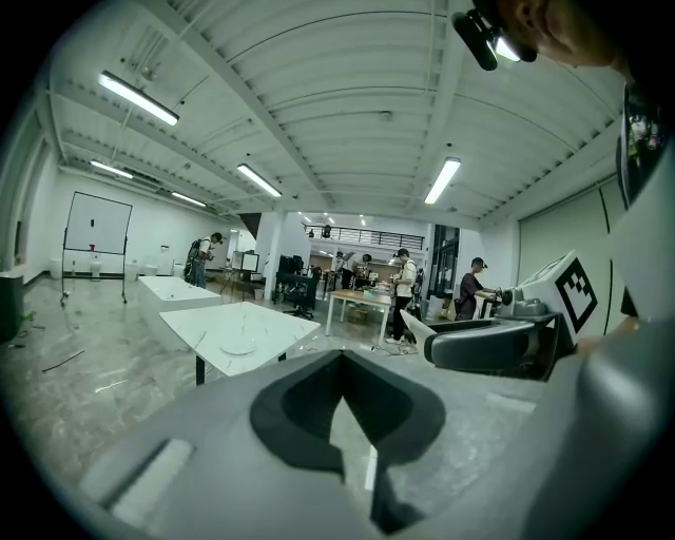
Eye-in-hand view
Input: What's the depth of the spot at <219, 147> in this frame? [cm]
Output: 196.6
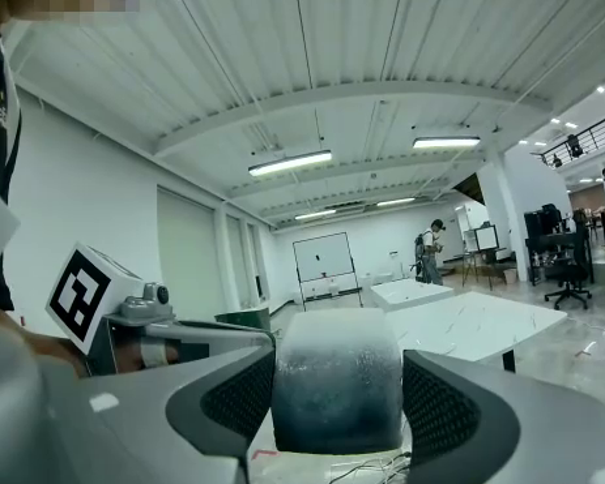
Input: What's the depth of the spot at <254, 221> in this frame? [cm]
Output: 541.9
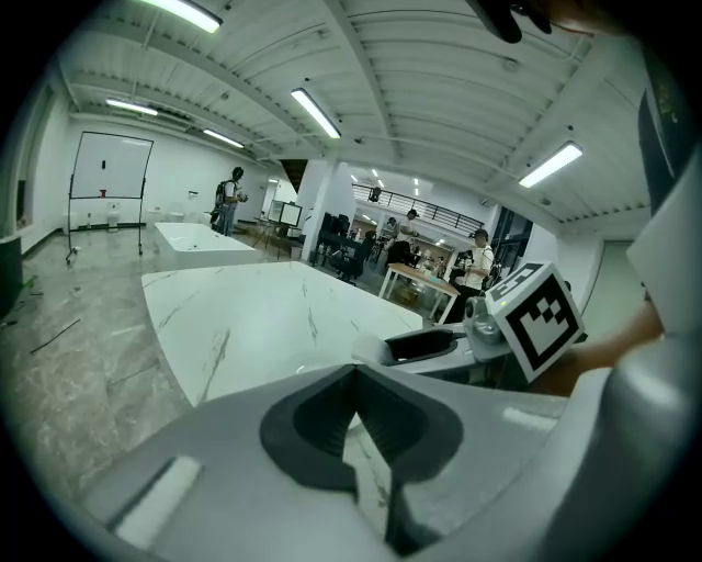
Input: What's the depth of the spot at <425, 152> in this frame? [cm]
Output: 250.0
